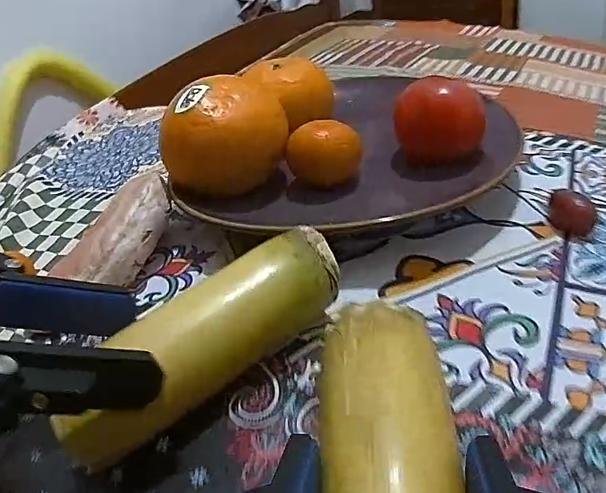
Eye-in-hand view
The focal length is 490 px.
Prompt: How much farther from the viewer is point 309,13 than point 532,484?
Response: About 46.8 inches

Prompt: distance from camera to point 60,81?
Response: About 52.2 inches

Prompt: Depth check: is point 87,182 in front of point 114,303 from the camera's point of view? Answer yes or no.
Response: No

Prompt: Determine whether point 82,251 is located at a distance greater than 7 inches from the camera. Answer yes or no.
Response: Yes

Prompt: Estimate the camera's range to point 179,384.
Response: About 5.8 inches

